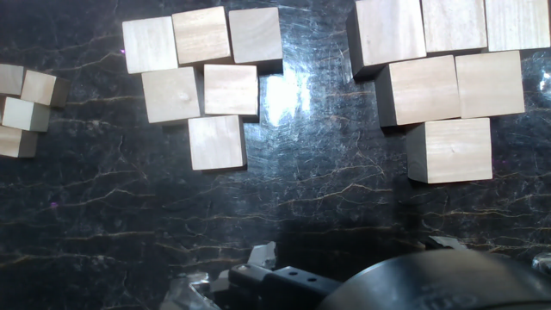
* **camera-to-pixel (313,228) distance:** 43 cm
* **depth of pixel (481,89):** 37 cm
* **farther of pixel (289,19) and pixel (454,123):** pixel (289,19)
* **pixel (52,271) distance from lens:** 43 cm
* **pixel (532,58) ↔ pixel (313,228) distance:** 30 cm
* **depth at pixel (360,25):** 36 cm
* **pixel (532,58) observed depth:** 42 cm
